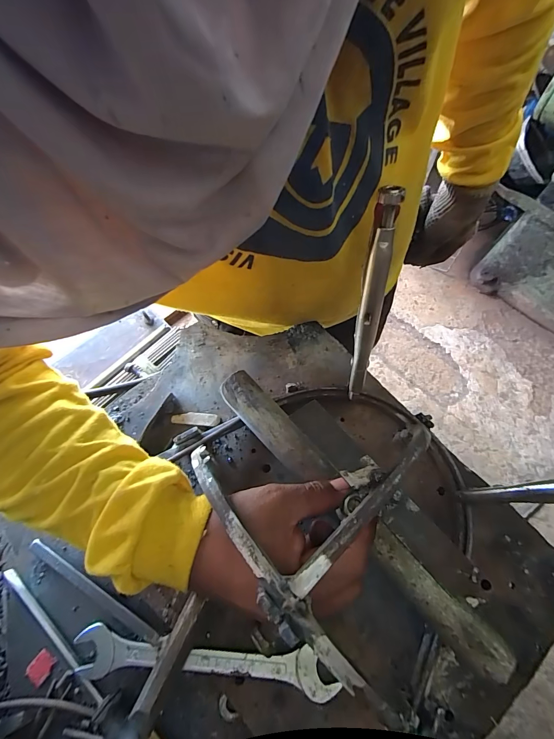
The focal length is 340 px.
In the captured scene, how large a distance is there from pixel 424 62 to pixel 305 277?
0.478 ft

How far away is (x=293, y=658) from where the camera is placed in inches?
10.60

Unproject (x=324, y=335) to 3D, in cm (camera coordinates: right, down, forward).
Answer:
(5.1, -3.6, 36.8)

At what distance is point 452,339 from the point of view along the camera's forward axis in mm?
1317

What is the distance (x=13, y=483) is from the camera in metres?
0.209

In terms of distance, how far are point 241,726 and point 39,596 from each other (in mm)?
205

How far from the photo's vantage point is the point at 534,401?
4.023 feet

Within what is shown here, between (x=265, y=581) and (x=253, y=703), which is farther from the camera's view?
(x=253, y=703)

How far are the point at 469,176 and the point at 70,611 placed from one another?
24.41 inches

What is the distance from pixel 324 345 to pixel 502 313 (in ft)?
4.363

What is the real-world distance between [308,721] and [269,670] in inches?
1.76

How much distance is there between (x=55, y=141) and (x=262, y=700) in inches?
14.96

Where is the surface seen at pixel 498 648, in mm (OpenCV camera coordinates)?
(152, 191, 234)

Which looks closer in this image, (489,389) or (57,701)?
(57,701)

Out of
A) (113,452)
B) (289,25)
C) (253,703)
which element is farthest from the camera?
(253,703)

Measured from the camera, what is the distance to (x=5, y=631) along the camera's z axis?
304mm

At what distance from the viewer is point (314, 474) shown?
275 millimetres

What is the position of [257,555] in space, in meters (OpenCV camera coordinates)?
(-0.011, 0.104, 0.192)

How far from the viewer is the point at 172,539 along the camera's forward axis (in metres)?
0.214

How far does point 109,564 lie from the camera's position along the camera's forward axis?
0.675 ft

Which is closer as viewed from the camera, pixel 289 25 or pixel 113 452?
pixel 289 25

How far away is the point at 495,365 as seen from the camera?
1.274 metres

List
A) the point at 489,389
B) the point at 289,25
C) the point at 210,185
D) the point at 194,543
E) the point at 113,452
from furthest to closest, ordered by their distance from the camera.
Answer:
the point at 489,389 → the point at 113,452 → the point at 194,543 → the point at 210,185 → the point at 289,25
